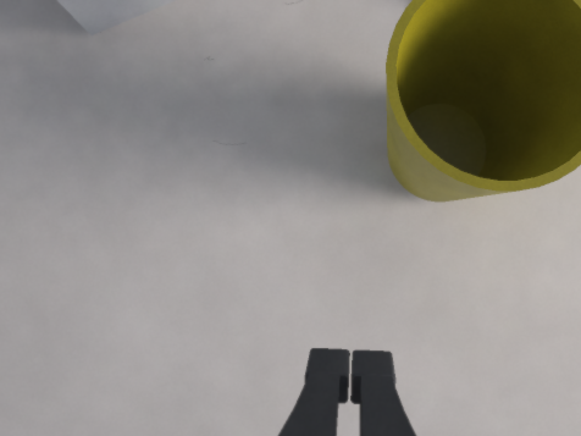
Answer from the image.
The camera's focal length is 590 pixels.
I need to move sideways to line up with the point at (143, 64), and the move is ten centimetres left.
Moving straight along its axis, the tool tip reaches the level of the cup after ten centimetres.
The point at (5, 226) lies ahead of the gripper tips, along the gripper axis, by eleven centimetres.
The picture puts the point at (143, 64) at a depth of twenty-six centimetres.
